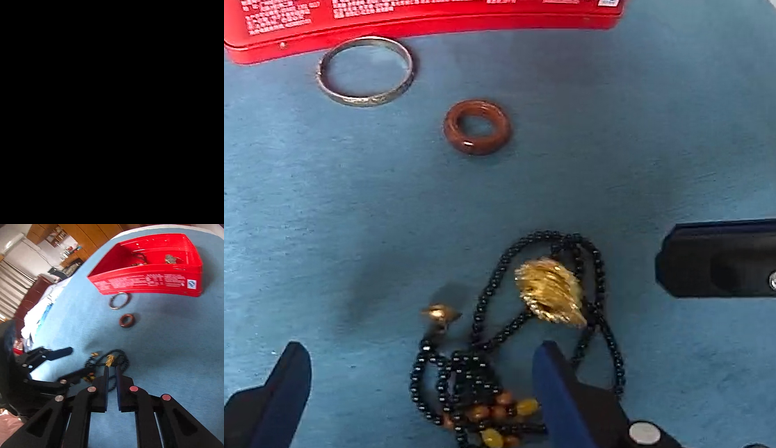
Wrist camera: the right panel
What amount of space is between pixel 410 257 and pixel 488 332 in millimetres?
40

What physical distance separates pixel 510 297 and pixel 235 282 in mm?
103

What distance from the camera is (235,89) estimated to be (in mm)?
175

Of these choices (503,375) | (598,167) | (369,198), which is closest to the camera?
(503,375)

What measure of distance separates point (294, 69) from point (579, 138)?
0.481 ft

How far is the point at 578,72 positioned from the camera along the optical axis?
229mm

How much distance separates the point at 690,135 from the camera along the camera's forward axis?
0.227 m

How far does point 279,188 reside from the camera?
0.156m

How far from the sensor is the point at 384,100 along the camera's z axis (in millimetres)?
187

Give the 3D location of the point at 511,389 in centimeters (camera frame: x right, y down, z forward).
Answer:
(0.5, 5.7, 14.1)

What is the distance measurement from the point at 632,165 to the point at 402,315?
0.432ft

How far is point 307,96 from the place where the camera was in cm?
18.2

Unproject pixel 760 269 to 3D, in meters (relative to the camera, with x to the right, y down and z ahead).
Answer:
(0.070, 0.011, 0.099)

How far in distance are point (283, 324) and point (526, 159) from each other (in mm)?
122

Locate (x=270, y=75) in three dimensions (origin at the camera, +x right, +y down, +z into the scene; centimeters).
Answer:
(-11.2, -7.8, 18.4)

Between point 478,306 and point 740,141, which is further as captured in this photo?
point 740,141

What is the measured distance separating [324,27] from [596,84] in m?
0.148

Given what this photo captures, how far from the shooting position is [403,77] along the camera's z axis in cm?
19.9

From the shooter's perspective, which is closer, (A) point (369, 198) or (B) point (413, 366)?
(B) point (413, 366)

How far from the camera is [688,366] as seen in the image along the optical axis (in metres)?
0.161

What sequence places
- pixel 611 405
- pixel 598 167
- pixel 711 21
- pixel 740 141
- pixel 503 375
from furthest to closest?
pixel 711 21 > pixel 740 141 > pixel 598 167 > pixel 503 375 > pixel 611 405

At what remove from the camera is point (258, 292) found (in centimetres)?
13.4
